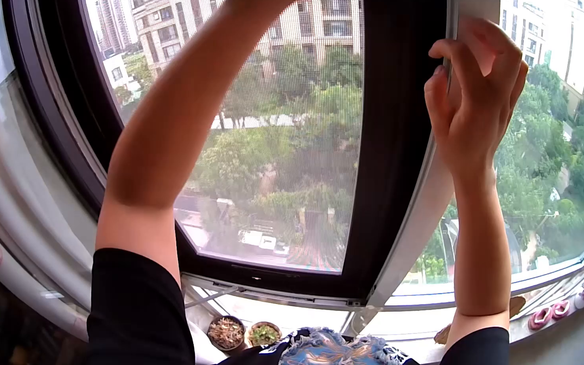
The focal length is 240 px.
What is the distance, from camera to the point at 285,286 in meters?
0.627

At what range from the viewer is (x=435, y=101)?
0.581ft

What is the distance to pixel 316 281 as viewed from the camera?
59.6cm

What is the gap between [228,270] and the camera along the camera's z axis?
0.703 m

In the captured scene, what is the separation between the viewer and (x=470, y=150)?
170 millimetres

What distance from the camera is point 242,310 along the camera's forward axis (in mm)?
1116

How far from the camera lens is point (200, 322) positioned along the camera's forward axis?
811mm

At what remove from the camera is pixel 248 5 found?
6.74 inches
